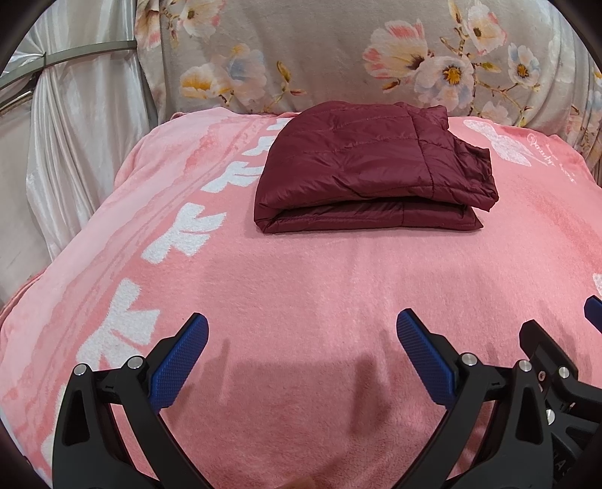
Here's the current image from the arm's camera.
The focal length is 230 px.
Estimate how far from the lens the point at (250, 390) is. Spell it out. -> Twelve centimetres
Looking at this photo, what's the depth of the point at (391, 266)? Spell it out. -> Eighteen centimetres
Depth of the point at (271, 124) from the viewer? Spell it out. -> Fifty-seven centimetres
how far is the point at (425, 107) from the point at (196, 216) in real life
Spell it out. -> Sixty-six centimetres
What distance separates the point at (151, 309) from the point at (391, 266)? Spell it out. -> Twenty-two centimetres
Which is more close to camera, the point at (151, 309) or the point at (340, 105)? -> The point at (151, 309)
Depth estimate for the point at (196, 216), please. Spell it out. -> Twenty-nine centimetres
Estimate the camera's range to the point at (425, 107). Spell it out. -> Fifty-two centimetres
